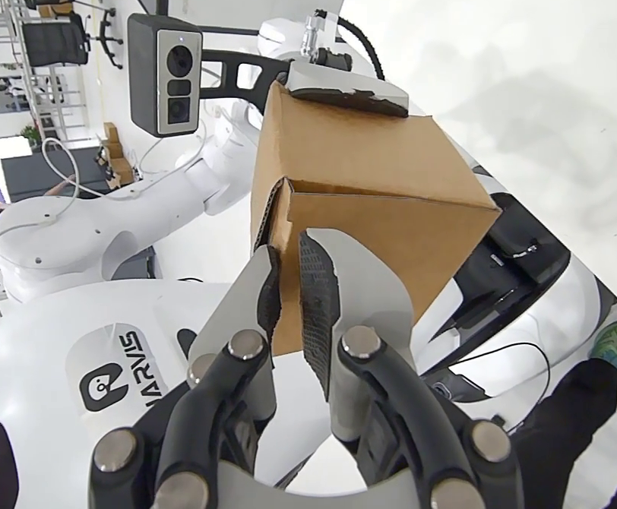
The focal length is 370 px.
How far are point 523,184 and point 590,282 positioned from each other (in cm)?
50.7

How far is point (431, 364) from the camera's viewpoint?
566 mm

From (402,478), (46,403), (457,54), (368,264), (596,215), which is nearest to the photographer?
(402,478)

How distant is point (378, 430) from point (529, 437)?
3.032 feet

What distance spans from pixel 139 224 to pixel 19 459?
29.8 cm

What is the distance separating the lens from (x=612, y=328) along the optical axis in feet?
3.34

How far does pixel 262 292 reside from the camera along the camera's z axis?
11.2cm

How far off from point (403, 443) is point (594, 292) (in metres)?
1.00

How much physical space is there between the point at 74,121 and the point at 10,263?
5.47m

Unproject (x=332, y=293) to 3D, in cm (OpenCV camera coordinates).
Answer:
(0.6, 1.1, 10.2)

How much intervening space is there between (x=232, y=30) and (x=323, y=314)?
1056 millimetres

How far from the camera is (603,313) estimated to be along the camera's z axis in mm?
868

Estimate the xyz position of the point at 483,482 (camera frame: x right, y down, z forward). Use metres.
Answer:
(0.032, 0.042, 0.063)

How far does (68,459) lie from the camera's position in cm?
25.3

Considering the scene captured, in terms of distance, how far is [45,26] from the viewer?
330.8cm

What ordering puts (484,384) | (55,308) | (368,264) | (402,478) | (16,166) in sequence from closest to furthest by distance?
(402,478), (368,264), (55,308), (484,384), (16,166)

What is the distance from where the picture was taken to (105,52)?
143.85 inches

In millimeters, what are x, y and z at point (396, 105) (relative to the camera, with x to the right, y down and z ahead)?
(47, -82, 197)

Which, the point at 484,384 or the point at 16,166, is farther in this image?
the point at 16,166

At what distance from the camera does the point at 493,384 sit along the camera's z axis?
3.386ft

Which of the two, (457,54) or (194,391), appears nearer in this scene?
(194,391)

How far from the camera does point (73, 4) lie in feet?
12.12

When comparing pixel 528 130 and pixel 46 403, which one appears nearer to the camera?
pixel 46 403
